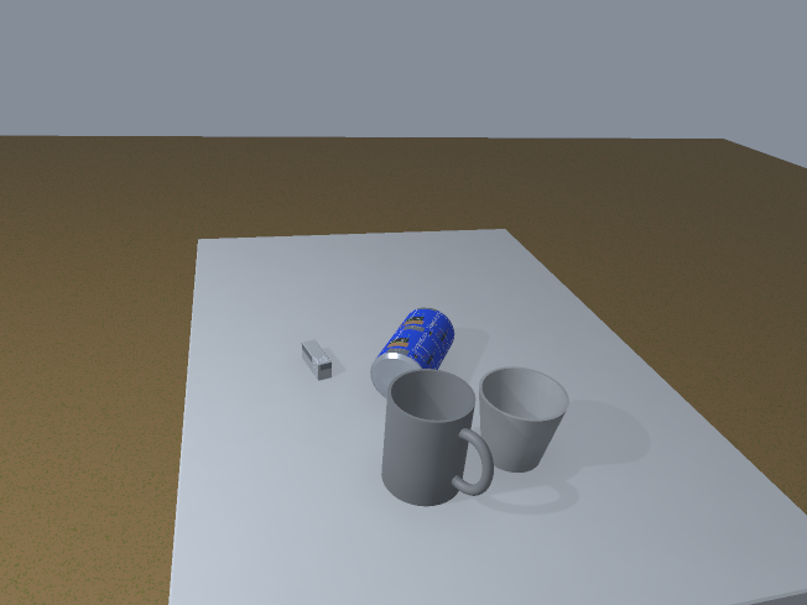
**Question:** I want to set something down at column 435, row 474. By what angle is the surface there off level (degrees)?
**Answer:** approx. 90 degrees

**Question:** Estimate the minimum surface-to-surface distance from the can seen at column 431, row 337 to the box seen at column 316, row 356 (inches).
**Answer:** approx. 2.1 inches

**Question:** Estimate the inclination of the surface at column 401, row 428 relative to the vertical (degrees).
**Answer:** approx. 0 degrees

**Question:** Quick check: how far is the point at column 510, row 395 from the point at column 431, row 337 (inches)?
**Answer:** approx. 4.6 inches

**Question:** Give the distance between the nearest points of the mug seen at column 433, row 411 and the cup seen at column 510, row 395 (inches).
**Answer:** approx. 0.8 inches

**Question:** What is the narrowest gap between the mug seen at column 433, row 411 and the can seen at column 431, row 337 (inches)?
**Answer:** approx. 2.3 inches

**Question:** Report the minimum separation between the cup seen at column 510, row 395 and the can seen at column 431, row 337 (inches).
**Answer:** approx. 2.7 inches

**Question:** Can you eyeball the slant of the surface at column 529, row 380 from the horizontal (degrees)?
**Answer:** approx. 80 degrees

